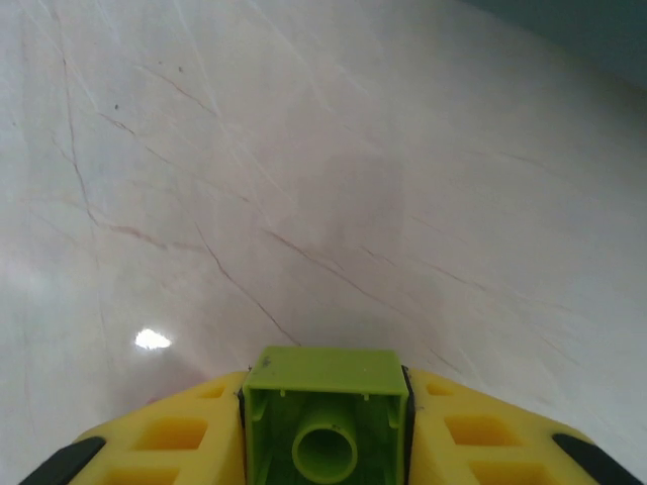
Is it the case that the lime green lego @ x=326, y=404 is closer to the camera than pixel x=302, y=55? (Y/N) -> Y.
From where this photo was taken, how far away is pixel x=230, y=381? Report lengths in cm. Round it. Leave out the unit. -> 8
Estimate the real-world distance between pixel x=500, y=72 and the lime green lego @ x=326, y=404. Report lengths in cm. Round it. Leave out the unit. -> 9
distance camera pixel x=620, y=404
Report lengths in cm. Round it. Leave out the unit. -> 11
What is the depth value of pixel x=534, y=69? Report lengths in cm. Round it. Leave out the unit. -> 10
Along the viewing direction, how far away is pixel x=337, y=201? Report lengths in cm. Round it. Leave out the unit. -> 11
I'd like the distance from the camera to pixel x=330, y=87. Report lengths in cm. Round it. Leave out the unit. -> 10
